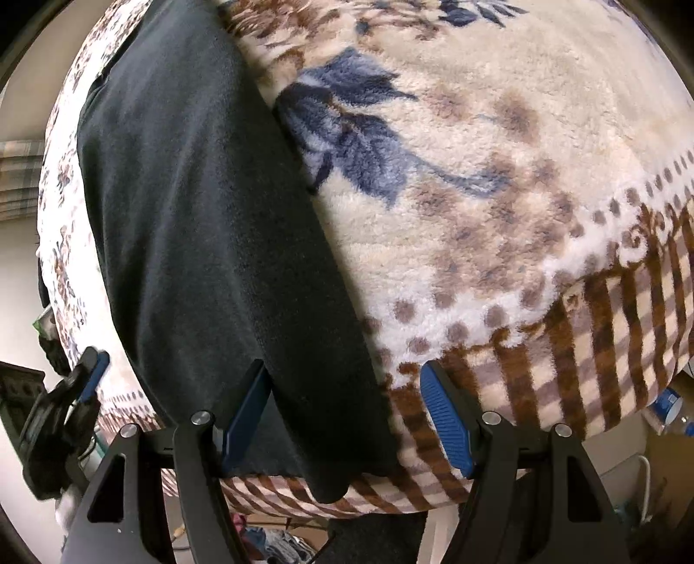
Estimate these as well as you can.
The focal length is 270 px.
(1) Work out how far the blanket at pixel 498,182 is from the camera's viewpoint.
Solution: 13.3 centimeters
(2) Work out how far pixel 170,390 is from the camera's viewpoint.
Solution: 22.3 centimeters
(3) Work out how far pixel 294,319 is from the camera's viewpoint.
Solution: 15.8 centimeters
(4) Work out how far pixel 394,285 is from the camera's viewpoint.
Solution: 16.4 centimeters
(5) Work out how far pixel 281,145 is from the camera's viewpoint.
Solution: 15.9 centimeters
